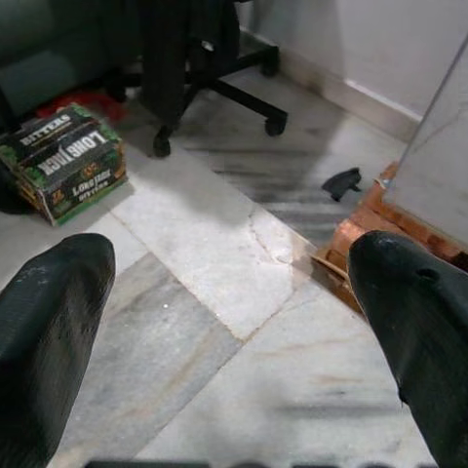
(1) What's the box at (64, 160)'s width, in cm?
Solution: 25.0
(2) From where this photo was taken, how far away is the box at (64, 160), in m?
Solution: 0.888
